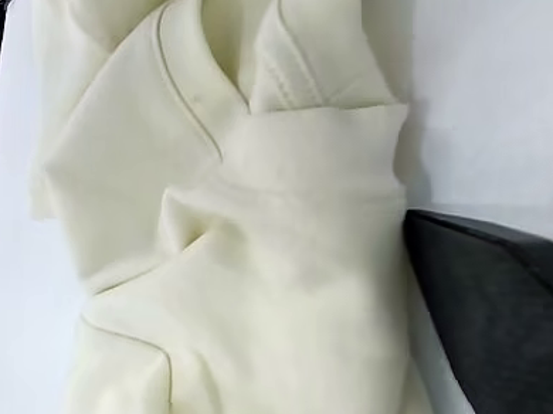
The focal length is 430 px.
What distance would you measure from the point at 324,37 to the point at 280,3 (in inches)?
0.51

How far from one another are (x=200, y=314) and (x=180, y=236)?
0.023 meters

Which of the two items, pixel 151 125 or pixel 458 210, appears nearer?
pixel 458 210

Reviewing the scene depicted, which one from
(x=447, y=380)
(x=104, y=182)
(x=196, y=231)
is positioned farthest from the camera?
(x=104, y=182)

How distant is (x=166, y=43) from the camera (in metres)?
0.135

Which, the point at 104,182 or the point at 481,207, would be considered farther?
the point at 104,182

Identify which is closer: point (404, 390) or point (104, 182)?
point (404, 390)

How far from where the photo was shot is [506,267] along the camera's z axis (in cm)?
6.5

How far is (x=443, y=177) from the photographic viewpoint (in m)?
0.101

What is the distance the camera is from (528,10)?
0.307 feet

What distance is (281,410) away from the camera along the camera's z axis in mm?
102

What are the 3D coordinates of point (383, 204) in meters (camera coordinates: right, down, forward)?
(0.020, 0.000, 0.087)

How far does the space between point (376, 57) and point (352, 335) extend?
7.3 cm

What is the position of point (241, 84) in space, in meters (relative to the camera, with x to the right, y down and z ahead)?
(-0.011, -0.038, 0.133)

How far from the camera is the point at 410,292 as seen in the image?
0.087 meters

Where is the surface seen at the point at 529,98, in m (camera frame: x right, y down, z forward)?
(0.048, -0.021, 0.090)

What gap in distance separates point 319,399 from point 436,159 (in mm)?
59

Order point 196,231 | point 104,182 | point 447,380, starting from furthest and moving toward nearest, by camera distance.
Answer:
point 104,182
point 196,231
point 447,380

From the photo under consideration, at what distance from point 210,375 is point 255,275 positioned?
0.029 metres

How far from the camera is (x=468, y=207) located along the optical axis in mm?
96

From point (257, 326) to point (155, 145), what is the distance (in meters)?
0.078

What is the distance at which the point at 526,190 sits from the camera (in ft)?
0.289

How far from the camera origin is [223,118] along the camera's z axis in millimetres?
121
